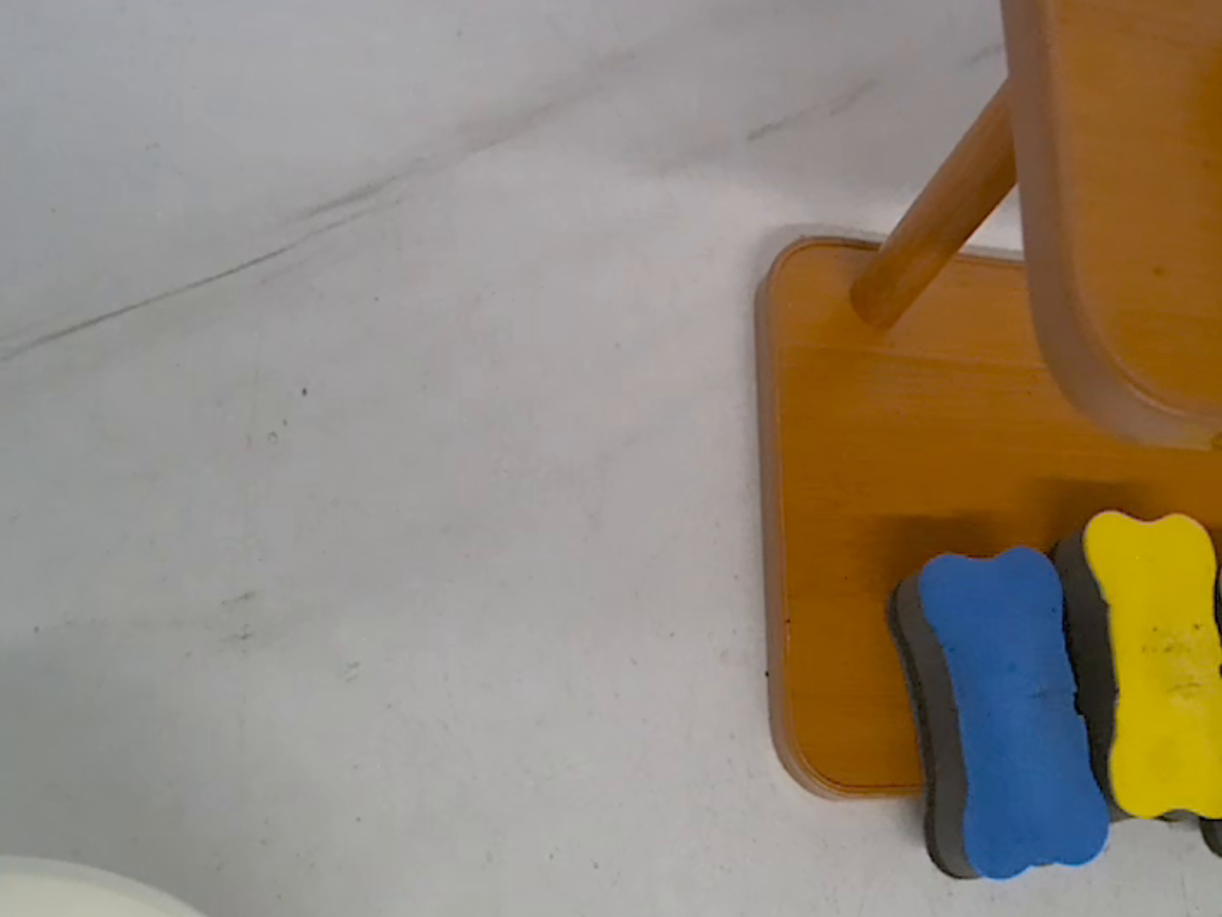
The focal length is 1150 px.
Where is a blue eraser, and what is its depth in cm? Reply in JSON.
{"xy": [1013, 801], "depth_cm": 25.7}
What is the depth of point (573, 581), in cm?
27.3
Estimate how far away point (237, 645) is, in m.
0.248
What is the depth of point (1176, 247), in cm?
16.3
